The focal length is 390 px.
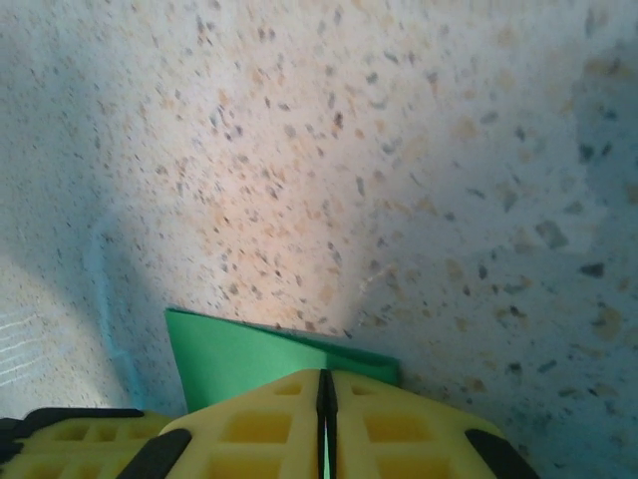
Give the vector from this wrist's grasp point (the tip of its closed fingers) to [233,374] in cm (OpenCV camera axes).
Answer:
(-2.9, 0.7, 3.1)

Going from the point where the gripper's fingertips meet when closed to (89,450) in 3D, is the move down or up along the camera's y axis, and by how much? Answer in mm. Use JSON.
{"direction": "down", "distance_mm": 33}

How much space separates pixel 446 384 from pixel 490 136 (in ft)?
0.160

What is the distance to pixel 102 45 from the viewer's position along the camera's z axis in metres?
0.130

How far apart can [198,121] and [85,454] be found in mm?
112

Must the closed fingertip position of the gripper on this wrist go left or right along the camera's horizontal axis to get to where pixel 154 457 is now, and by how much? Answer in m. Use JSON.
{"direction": "left", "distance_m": 0.025}

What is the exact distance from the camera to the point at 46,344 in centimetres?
25.8

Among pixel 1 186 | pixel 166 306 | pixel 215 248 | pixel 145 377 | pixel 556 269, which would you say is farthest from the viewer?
pixel 1 186

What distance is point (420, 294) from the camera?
0.255ft

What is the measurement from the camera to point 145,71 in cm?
11.9

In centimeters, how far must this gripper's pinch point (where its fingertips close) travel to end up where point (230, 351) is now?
4.1

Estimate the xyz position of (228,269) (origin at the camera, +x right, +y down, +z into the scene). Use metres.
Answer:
(-0.027, 0.008, 0.115)

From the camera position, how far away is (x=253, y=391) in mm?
77

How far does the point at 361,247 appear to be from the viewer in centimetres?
8.4

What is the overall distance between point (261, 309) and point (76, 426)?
0.091 metres

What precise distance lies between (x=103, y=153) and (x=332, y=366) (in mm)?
119

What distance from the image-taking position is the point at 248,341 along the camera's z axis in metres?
0.115

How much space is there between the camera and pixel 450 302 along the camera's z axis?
0.244ft

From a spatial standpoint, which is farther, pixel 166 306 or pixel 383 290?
pixel 166 306

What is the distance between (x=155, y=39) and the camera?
11.2 centimetres

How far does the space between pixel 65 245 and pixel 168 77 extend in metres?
0.128

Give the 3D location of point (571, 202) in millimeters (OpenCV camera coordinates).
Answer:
(38, -6, 58)

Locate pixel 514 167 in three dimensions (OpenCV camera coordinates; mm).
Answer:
(31, -12, 62)

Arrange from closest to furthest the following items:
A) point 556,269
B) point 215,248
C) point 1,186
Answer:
point 556,269 → point 215,248 → point 1,186

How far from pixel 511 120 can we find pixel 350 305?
5.0cm

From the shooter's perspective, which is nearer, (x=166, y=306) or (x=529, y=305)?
(x=529, y=305)
